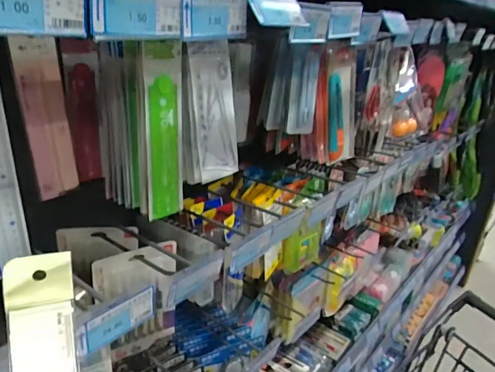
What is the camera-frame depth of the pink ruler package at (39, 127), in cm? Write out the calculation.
Opposite edges: (30, 36), (58, 196)
Real size across the view ≈ 19.5 cm
Apparent size = √((58 - 30)² + (196 - 36)²) = 162 px
Focal length ≈ 390 px
Depth = focal length × real size / apparent size = 390 × 19.5 / 162 = 46.9 cm
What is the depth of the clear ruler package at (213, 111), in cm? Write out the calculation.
Opposite edges: (205, 41), (211, 181)
Real size across the view ≈ 17.8 cm
Apparent size = √((211 - 205)² + (181 - 41)²) = 140 px
Depth = focal length × real size / apparent size = 390 × 17.8 / 140 = 49.6 cm
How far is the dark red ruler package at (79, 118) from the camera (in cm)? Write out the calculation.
Opposite edges: (75, 38), (92, 180)
Real size across the view ≈ 19.9 cm
Apparent size = √((92 - 75)² + (180 - 38)²) = 143 px
Depth = focal length × real size / apparent size = 390 × 19.9 / 143 = 54.3 cm
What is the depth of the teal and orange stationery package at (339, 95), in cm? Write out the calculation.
Opposite edges: (341, 43), (340, 160)
Real size across the view ≈ 21.9 cm
Apparent size = √((341 - 340)² + (160 - 43)²) = 117 px
Depth = focal length × real size / apparent size = 390 × 21.9 / 117 = 73.0 cm
